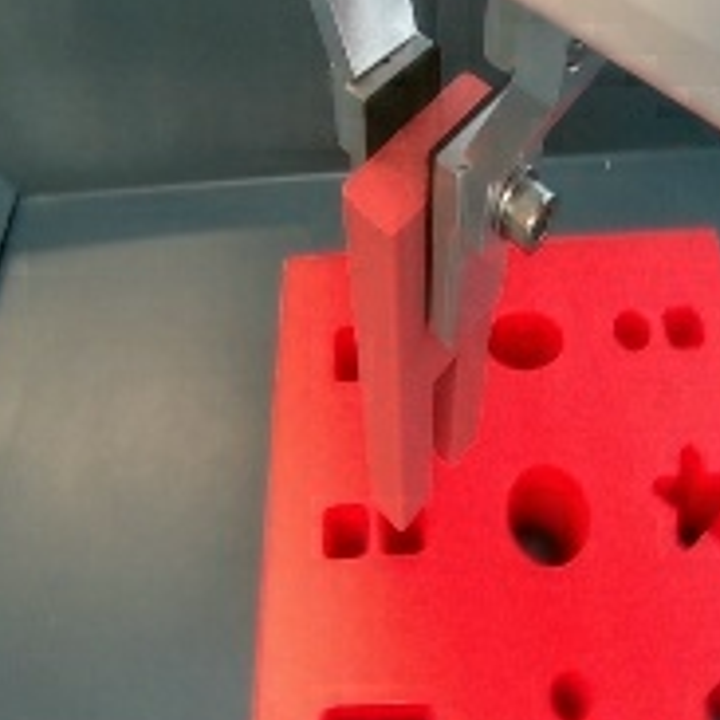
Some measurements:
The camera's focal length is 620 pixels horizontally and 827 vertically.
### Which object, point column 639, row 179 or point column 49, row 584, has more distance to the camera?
point column 639, row 179

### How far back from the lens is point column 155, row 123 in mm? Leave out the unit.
407

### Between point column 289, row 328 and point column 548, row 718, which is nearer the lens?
point column 548, row 718

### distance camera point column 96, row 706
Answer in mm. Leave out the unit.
288

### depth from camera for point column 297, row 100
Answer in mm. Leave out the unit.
399

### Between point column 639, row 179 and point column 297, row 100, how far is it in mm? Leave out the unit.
227

